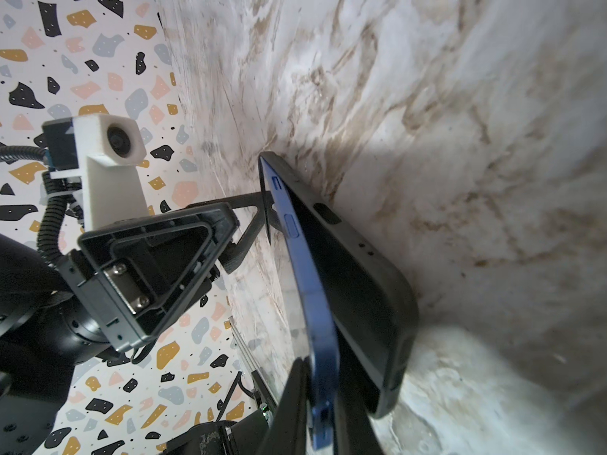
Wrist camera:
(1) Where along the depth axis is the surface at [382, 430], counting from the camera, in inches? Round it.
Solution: 6 in
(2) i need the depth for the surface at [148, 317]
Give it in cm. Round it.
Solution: 15 cm
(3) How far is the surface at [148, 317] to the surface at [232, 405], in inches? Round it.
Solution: 27 in
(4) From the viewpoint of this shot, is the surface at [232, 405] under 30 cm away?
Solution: no
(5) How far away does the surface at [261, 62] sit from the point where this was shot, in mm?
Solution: 174 mm
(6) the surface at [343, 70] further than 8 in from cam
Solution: no
